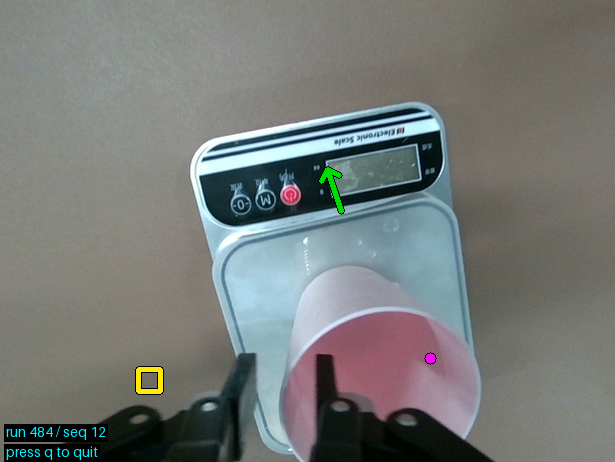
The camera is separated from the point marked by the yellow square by 269 mm.
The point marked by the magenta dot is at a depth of 192 mm.
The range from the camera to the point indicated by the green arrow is 226 mm.
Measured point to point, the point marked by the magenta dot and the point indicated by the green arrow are 117 mm apart.
